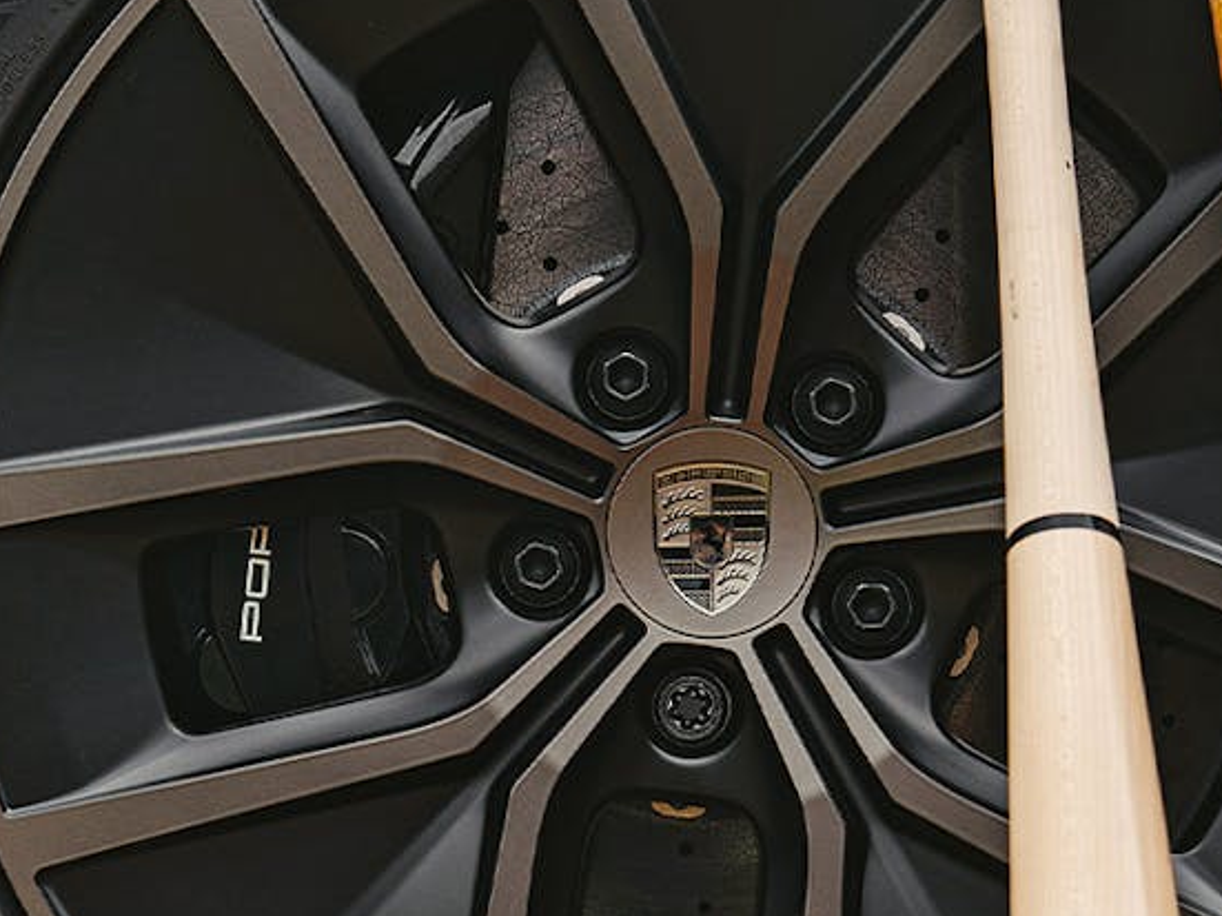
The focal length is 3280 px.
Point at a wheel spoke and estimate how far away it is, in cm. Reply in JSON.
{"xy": [214, 466], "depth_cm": 114.5}
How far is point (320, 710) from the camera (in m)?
1.173
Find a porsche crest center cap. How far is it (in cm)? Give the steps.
Position in the image: (713, 533)
Endpoints: (611, 566), (808, 502)
Apparent span = √((808 - 611)² + (566 - 502)²) = 207 px
Physical span ≈ 7.3 cm
Distance from the camera = focal length · physical span / apparent span = 3280 · 7.3 / 207 = 115.7 cm
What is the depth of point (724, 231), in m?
1.146
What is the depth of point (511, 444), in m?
1.156
